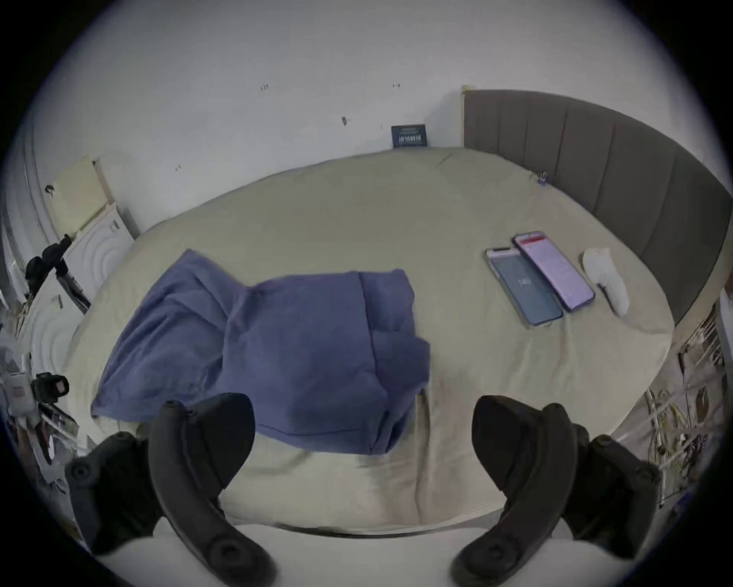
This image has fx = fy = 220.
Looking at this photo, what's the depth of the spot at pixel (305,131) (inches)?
32.6 in.

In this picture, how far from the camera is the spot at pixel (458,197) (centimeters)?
42.6 cm.

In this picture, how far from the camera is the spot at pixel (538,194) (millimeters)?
381 mm.

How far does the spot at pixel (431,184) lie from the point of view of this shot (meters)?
0.490 m.

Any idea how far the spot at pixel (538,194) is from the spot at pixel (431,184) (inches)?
10.9 in.

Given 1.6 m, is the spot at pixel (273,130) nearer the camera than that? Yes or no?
Yes.

